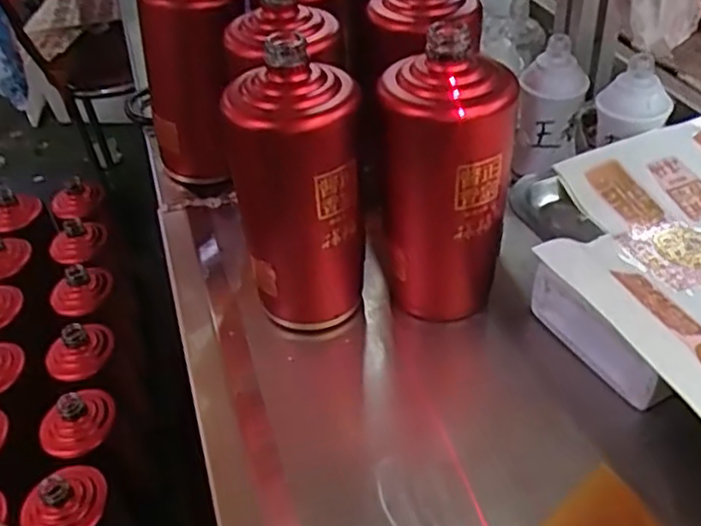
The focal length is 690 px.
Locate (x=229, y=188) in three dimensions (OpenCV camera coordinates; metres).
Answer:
(-0.105, -0.064, 0.597)

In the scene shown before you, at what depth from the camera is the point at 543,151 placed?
0.59 meters

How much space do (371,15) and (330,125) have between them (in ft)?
0.49

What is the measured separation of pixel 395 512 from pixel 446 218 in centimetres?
17.5

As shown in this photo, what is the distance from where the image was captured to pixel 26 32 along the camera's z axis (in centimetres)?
128.1

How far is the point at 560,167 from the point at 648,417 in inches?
7.31

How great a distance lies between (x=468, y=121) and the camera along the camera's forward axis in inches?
14.81

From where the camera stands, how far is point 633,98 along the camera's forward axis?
52.6 centimetres

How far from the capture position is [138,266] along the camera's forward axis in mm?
1059

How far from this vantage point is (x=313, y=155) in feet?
1.30

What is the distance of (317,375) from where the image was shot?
463 mm

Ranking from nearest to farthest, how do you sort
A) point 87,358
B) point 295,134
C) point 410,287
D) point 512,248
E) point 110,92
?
point 295,134 < point 410,287 < point 512,248 < point 87,358 < point 110,92

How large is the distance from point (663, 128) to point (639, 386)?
219 millimetres

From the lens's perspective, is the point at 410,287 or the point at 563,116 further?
the point at 563,116

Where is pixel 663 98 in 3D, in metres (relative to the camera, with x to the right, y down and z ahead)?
(0.236, -0.124, 0.520)

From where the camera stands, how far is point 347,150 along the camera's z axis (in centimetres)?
39.4

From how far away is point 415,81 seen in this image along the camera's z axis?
403 millimetres

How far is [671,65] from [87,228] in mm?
702

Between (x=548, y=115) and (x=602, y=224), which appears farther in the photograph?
(x=548, y=115)

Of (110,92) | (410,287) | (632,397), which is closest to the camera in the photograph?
(632,397)

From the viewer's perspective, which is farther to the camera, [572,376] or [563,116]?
[563,116]

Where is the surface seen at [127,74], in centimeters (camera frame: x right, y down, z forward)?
(-38.5, -32.4, 118.9)

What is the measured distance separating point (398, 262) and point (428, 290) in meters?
0.03
